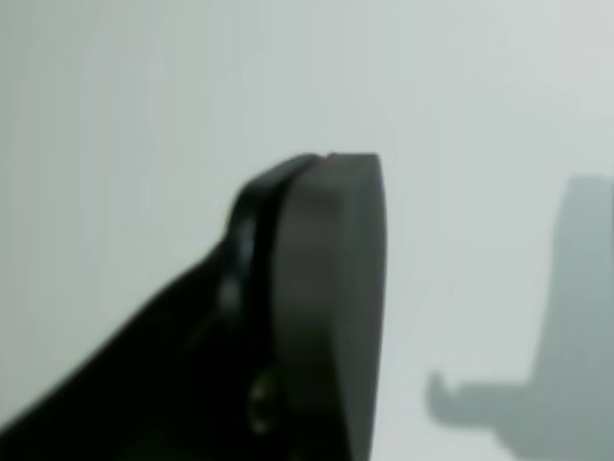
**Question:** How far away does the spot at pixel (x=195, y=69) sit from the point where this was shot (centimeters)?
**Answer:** 30.5 centimeters

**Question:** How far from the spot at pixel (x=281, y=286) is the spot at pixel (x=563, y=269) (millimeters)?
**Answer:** 179 millimeters

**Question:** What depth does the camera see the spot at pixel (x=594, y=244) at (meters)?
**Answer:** 0.243 meters

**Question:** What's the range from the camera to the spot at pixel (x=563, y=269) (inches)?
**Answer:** 9.6 inches

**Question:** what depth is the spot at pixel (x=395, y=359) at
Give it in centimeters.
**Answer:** 25.4 centimeters

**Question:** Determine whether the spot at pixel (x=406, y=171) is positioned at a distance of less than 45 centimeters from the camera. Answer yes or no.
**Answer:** Yes

